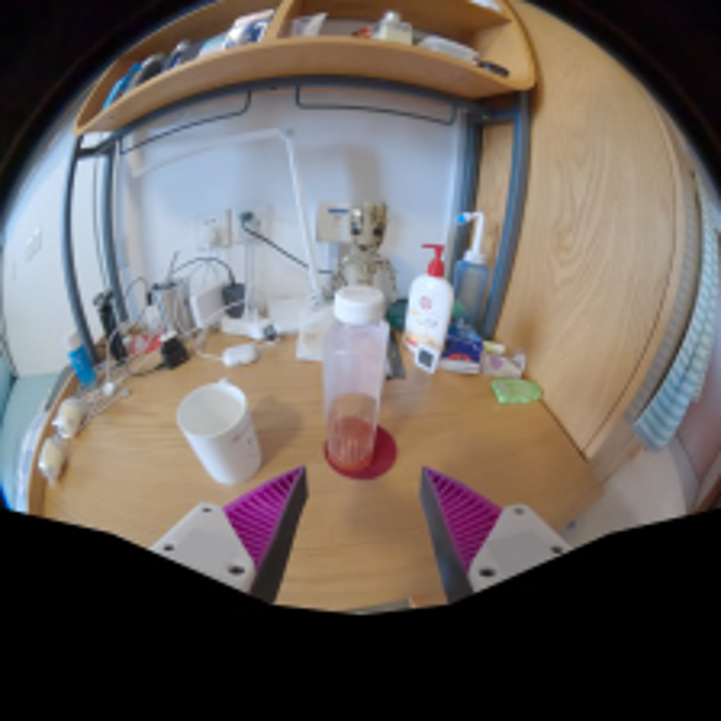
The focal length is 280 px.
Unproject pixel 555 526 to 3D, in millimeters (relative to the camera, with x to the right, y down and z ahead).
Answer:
(224, 193, 218)

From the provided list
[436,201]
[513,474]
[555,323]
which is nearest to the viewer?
[513,474]

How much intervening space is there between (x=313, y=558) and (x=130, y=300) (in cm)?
68.9

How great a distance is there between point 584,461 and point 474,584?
38.7cm

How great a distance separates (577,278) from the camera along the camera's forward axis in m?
0.30

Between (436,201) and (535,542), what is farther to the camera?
(436,201)

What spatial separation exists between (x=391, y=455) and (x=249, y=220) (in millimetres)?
504

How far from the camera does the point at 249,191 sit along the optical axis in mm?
465

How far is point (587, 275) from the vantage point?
285 millimetres

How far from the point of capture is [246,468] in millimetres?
265

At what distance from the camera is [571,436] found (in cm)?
33.2

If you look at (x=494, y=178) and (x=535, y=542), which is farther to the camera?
(x=494, y=178)

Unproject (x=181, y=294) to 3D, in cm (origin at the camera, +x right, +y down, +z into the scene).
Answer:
(-33.3, -12.0, 43.4)

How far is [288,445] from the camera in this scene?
31.9 centimetres

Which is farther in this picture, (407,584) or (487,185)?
(487,185)

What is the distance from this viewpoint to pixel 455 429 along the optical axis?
1.157 feet

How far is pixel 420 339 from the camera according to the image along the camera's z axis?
46.8 cm

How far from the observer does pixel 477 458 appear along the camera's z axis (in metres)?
0.31

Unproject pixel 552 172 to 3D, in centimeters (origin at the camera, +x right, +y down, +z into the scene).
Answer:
(30.7, -30.1, 28.8)

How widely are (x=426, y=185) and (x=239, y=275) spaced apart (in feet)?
1.51

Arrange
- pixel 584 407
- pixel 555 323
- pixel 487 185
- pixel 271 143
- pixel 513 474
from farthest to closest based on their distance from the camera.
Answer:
pixel 487 185
pixel 271 143
pixel 555 323
pixel 584 407
pixel 513 474

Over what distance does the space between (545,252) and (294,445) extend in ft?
1.55

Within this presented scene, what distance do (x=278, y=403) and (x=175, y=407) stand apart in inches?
6.47
